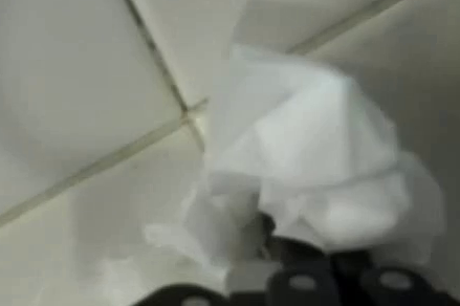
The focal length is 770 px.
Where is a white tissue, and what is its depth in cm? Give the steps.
Position in the image: (309, 164)
Edge pixels: (207, 139), (430, 245)
Apparent size = sqrt((430 - 207)^2 + (245 - 139)^2) = 247 px
Physical size: about 4.9 cm
Depth = focal length * physical size / apparent size = 770 * 4.9 / 247 = 15.3 cm
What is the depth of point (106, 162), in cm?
16.3
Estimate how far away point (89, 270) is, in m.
0.169
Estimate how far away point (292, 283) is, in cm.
12.7
